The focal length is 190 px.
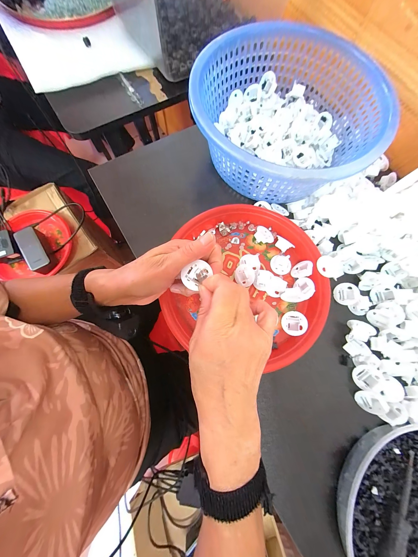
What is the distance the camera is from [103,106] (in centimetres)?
37.5

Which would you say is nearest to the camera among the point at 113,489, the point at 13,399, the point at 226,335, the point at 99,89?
the point at 226,335

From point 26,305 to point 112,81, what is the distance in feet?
1.509

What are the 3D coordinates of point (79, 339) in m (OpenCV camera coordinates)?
(-0.194, 0.091, 0.278)

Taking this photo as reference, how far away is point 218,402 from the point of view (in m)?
0.150

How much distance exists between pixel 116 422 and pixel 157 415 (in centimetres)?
20.4

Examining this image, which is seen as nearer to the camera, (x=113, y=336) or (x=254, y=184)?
(x=254, y=184)

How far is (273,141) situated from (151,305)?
47.9 centimetres

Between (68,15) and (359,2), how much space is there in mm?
552

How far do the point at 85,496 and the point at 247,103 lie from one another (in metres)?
0.567

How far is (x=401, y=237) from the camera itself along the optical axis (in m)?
0.276

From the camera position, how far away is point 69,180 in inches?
25.08

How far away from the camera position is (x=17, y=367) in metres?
0.191

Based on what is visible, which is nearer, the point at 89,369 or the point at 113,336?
the point at 89,369

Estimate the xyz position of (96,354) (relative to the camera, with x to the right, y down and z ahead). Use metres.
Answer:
(-0.166, 0.113, 0.275)

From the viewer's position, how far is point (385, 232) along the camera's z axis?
28.1 centimetres

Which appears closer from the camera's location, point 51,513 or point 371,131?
point 51,513

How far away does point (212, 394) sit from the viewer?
0.149 meters

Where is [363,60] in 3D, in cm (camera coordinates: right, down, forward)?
(22.6, -31.9, 27.1)

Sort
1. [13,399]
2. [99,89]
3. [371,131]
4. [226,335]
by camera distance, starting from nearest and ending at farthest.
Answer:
[226,335] < [13,399] < [371,131] < [99,89]

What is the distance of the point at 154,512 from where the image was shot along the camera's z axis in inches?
20.21

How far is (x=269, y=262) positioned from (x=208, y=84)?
0.291 meters

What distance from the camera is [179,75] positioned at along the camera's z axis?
0.361 meters
